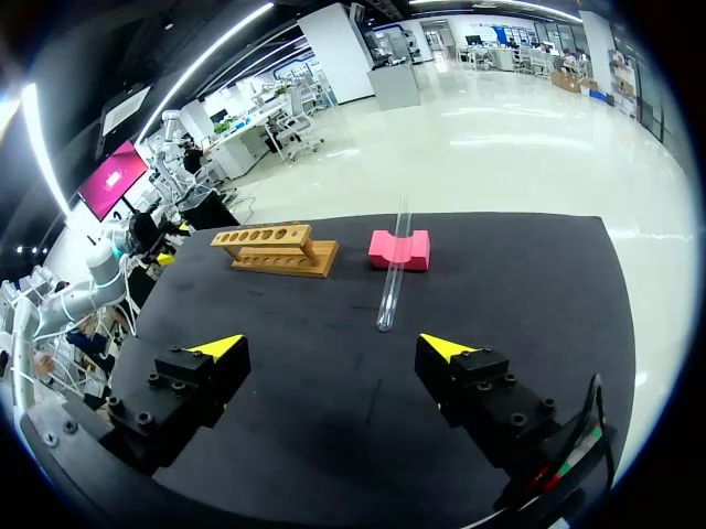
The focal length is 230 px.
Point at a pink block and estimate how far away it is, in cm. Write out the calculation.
Pixel: (413, 248)
Edge pixels: (368, 250), (429, 250)
Apparent span = 429 - 368 = 61 px
Physical span ≈ 8.3 cm
Depth = focal length * physical span / apparent span = 230 * 8.3 / 61 = 31.3 cm
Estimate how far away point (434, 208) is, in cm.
149.2
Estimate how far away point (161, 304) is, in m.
0.530
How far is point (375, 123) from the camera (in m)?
2.905
